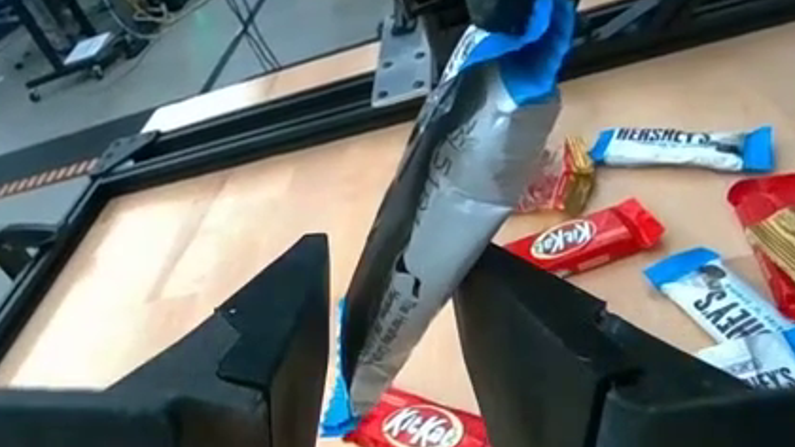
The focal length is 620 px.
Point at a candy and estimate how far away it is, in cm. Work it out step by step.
Position in the image: (619, 232)
Edges: (578, 221), (595, 265)
Apparent size = sqrt((595 - 578)^2 + (265 - 221)^2) = 47 px
Actual size: about 2.6 cm
Depth = focal length * actual size / apparent size = 620 * 2.6 / 47 = 34.3 cm
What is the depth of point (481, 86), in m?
0.079
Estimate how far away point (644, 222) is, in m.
0.316
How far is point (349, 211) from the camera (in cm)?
43.7
